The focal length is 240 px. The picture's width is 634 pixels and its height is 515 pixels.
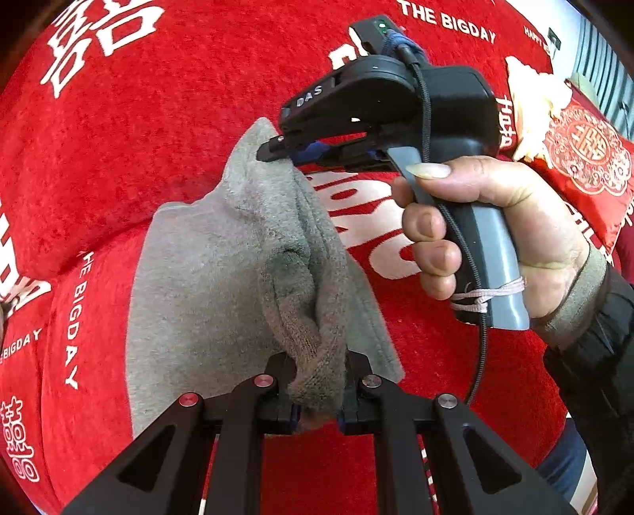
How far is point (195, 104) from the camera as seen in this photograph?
0.707ft

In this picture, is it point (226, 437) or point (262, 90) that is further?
point (262, 90)

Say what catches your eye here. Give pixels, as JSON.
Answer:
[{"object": "red embroidered cushion", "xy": [587, 159]}, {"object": "pale crumpled cloth", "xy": [531, 107]}, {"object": "small grey fleece garment", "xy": [206, 285]}]

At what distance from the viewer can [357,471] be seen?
0.133 metres

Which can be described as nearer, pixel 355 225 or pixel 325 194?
pixel 355 225

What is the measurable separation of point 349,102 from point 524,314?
0.137 meters

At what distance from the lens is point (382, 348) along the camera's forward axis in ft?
0.560

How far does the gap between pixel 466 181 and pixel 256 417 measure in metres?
0.119

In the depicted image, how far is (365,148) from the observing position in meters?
0.150

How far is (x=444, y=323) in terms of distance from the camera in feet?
0.673

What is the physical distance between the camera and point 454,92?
0.073 m

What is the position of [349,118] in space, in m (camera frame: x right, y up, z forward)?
(0.017, 0.085, 0.117)

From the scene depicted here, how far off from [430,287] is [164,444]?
132 millimetres

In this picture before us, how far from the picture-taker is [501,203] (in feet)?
0.285

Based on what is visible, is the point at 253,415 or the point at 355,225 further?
the point at 355,225

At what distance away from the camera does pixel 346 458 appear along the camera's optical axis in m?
0.139

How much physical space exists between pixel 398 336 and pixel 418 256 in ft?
0.343

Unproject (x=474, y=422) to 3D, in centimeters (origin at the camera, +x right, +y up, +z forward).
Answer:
(4.7, -4.6, 5.3)
